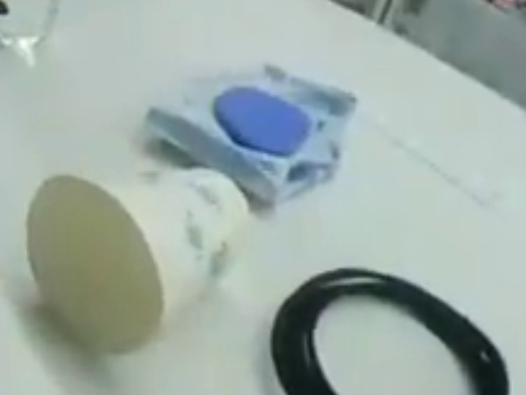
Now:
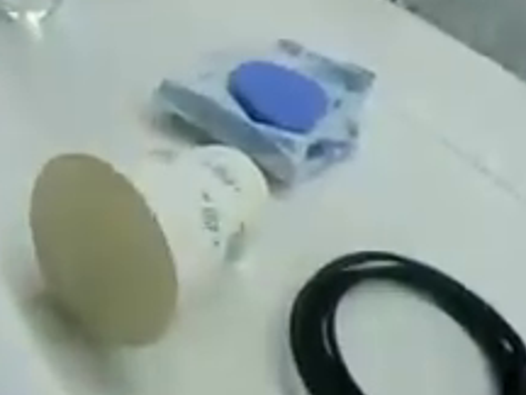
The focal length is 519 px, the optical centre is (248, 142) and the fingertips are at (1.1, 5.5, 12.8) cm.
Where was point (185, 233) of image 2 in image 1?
[171, 250]
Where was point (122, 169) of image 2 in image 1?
[112, 190]
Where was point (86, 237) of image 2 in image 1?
[78, 253]
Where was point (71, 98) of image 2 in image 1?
[63, 122]
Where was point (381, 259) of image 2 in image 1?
[361, 276]
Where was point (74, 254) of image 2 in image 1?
[67, 269]
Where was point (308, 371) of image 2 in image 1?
[288, 380]
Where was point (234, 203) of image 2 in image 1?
[217, 222]
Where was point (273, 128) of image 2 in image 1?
[256, 151]
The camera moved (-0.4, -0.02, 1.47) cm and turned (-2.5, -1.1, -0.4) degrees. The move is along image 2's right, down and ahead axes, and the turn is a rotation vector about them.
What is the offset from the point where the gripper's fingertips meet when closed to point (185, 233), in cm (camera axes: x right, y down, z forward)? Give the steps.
Same point in image 1: (171, 250)
Lens distortion: small
With the camera's turn undone = (171, 250) rotated by (2.5, 1.1, 0.4) degrees = (181, 226)
Disparity in y = 226 - 233 = -7 px, too small to triangulate
Depth ≈ 16.9 cm
Right of the camera = (x - centre x) * depth / focal length = (185 - 248) * 16.9 / 519 = -2.1 cm
Down from the camera = (y - centre y) * depth / focal length = (233 - 142) * 16.9 / 519 = 3.0 cm
Offset = (right, down, depth) - fingertips = (-2.1, 3.0, 16.9) - (1.1, 5.5, 12.8) = (-3.2, -2.5, 4.1) cm
Between the fingers? no
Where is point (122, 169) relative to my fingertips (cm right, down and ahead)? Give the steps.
Same point in image 1: (112, 190)
Lens distortion: small
With the camera's turn undone = (112, 190) rotated by (2.5, 1.1, 0.4) degrees = (123, 166)
Disparity in y = 166 - 169 = -3 px, too small to triangulate
Depth ≈ 16.9 cm
Right of the camera = (x - centre x) * depth / focal length = (122 - 248) * 16.9 / 519 = -4.1 cm
Down from the camera = (y - centre y) * depth / focal length = (169 - 142) * 16.9 / 519 = 0.9 cm
Offset = (right, down, depth) - fingertips = (-4.1, 0.9, 16.9) - (1.1, 5.5, 12.8) = (-5.2, -4.6, 4.1) cm
Between the fingers? no
